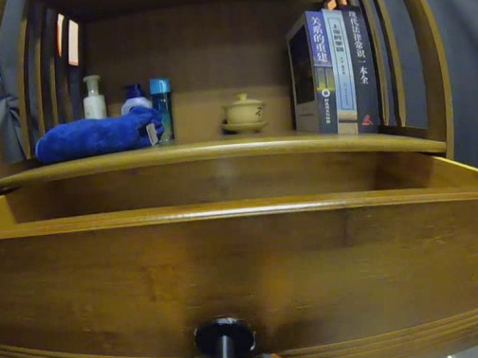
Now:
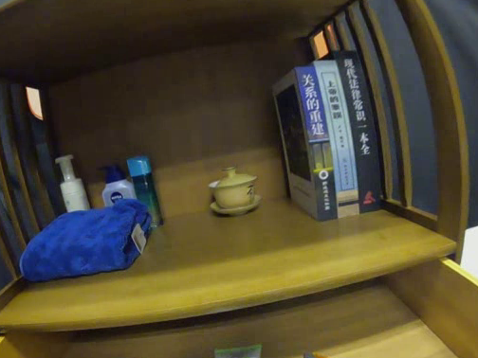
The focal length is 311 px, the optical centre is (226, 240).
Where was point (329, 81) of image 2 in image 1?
[334, 24]
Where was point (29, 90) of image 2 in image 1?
[71, 23]
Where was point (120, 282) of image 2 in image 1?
[131, 153]
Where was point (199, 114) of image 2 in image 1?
[220, 52]
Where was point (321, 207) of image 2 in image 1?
[322, 121]
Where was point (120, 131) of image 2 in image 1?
[146, 62]
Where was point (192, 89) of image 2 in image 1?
[216, 32]
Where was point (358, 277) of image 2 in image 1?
[350, 148]
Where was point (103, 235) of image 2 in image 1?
[122, 122]
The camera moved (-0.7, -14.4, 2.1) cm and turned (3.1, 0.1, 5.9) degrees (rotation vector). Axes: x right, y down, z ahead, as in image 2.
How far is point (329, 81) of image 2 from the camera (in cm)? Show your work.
Match in image 1: (334, 24)
Lens distortion: too large to triangulate
Estimated depth ≈ 34.7 cm
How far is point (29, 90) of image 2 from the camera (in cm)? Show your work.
Match in image 1: (71, 23)
Lens distortion: too large to triangulate
Estimated depth ≈ 43.8 cm
